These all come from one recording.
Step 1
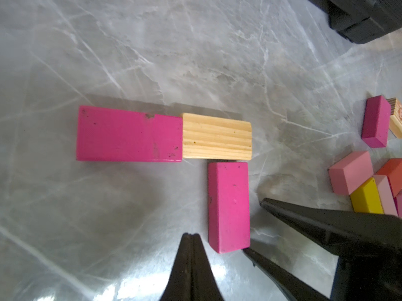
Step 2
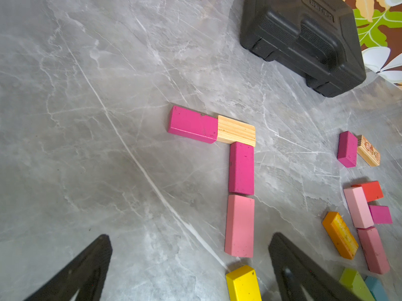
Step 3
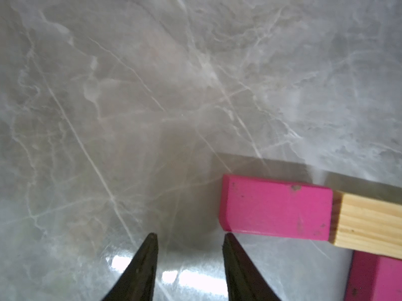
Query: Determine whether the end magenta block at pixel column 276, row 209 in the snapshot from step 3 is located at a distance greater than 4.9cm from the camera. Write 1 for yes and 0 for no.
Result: 1
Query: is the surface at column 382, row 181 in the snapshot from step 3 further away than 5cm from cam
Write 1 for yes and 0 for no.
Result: 1
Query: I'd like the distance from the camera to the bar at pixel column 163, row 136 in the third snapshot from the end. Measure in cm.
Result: 10.6
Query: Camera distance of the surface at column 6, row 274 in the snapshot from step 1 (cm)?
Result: 8.0
